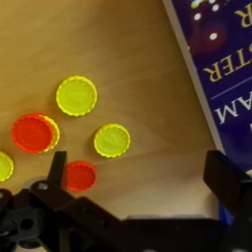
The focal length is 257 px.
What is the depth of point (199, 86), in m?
0.187
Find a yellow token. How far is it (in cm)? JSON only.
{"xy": [55, 135], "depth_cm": 20.8}
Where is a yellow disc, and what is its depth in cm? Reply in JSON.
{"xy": [76, 95], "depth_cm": 20.0}
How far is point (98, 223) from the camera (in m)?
0.085
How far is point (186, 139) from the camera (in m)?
0.237
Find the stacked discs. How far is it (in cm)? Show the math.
Pixel: (31, 133)
Edge pixels: (11, 133), (59, 133)
Size in the image = 59 - 11 = 48 px
Physical size: about 3.7 cm
Depth = focal length * physical size / size in the image = 257 * 3.7 / 48 = 19.8 cm
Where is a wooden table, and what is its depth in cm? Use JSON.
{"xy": [144, 62], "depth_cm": 19.7}
